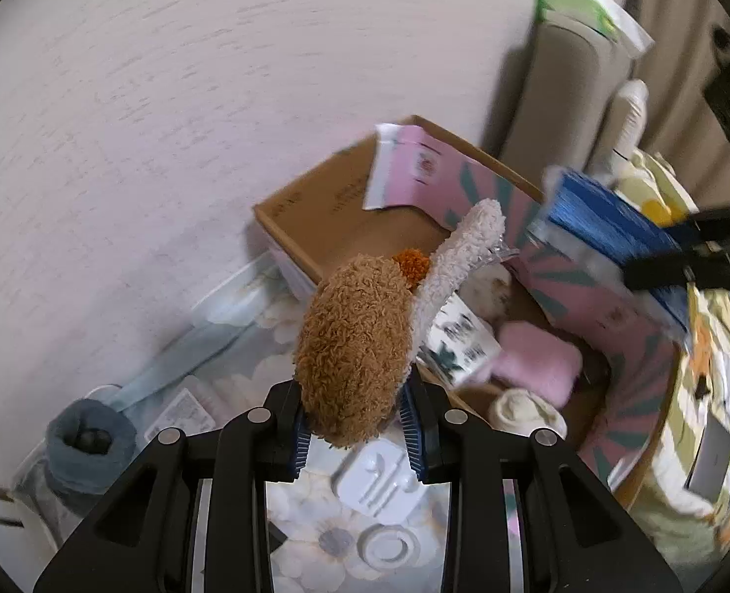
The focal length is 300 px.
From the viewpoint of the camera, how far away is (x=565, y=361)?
0.719 ft

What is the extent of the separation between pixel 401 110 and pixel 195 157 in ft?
0.62

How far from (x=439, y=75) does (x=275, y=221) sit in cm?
21.7

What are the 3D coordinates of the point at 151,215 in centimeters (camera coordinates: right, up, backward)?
(-12.8, 4.9, -14.5)

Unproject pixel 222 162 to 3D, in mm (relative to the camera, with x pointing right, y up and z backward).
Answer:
(-88, 83, -160)

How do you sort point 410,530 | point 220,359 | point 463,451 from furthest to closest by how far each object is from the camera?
point 220,359 → point 410,530 → point 463,451

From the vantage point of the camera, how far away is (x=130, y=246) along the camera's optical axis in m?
0.14

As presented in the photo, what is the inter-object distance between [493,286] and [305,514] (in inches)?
9.87

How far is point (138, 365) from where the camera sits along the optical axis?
20.7cm

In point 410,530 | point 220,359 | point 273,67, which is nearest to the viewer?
point 273,67

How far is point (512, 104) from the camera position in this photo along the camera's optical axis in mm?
382

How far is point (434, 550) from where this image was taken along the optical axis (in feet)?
0.61

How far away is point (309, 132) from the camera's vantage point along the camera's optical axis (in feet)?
0.63

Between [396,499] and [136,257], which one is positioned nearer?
[136,257]

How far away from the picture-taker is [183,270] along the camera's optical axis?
19.1cm

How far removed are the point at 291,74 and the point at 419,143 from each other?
14.6 centimetres

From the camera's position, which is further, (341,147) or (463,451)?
(341,147)

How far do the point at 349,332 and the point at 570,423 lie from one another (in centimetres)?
25.4

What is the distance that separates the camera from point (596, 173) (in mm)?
457

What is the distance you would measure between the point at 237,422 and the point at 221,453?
1.3 cm

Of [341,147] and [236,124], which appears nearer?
[236,124]

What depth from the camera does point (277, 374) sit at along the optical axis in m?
0.25

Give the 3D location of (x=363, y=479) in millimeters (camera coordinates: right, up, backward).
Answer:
(0, -141, -204)
